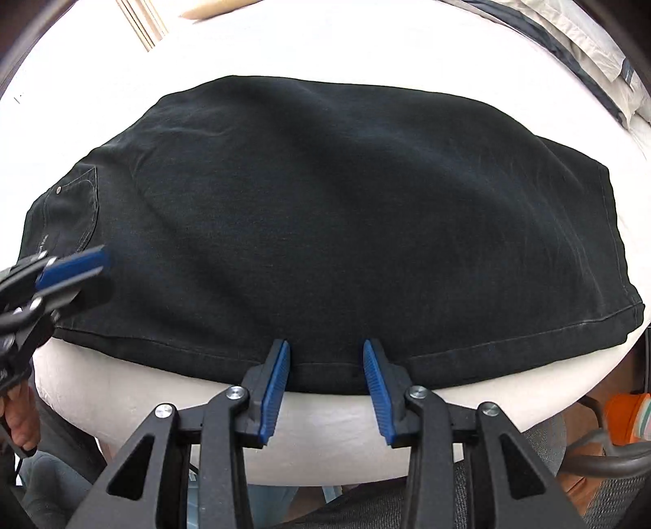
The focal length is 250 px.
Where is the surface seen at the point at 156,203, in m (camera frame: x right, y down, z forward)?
(-0.115, -0.054, 0.137)

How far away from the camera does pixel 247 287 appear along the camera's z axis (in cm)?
12.5

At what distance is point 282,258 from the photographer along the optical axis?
0.128 m

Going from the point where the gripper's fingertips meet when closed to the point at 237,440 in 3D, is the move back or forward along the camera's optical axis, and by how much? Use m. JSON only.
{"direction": "back", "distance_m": 0.069}

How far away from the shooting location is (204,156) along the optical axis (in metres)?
0.141

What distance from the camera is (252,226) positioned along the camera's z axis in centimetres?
13.1

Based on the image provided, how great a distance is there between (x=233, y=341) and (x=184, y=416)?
2.29 inches

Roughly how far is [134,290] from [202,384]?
7.4cm

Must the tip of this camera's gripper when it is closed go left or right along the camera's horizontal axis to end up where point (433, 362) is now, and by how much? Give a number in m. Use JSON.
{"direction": "right", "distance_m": 0.055}

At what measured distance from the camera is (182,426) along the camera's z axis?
0.203 ft

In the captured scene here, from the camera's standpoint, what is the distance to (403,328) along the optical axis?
12.2 centimetres

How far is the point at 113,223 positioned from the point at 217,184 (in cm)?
9.6

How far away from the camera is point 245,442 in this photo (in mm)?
63

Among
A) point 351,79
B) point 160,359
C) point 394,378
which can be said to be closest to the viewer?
point 394,378

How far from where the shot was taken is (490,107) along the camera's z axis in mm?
155

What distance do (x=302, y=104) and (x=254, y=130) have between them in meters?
0.039

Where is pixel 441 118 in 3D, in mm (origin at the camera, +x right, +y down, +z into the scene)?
(92, -130, 152)

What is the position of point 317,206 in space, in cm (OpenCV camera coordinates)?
(-0.4, -4.2, 13.4)

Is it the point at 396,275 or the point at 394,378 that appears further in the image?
the point at 396,275

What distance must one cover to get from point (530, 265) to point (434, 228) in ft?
0.256

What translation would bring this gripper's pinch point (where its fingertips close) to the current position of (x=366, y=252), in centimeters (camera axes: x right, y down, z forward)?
(2.1, -5.3, 0.0)

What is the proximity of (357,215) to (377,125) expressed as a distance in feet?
0.248

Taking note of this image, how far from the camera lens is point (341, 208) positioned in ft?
0.441

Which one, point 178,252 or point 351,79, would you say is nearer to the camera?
point 178,252

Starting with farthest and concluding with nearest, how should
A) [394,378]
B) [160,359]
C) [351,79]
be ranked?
[351,79]
[160,359]
[394,378]

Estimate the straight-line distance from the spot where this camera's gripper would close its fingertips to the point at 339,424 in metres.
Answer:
0.039
